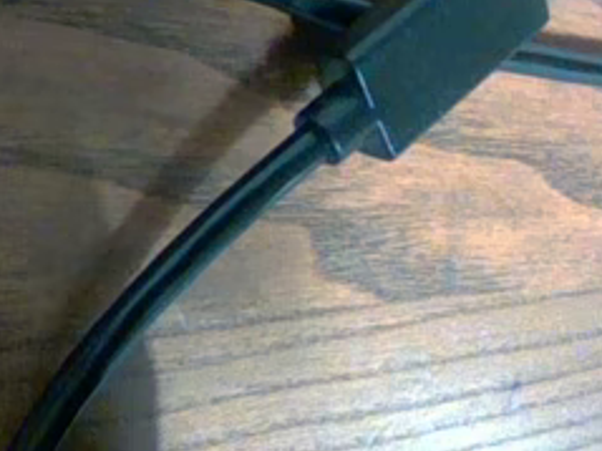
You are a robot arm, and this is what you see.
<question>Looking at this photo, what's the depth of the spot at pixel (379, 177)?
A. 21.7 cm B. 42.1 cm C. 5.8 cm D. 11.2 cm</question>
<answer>D.</answer>
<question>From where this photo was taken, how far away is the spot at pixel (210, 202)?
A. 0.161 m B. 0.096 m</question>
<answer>B.</answer>
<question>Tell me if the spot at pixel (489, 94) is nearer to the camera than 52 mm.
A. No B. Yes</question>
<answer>A.</answer>
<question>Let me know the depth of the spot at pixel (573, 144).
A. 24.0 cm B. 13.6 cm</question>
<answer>B.</answer>
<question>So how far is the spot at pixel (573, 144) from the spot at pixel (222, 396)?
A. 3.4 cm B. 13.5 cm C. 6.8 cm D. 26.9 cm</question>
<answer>C.</answer>
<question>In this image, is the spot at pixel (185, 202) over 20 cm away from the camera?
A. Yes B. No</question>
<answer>B.</answer>
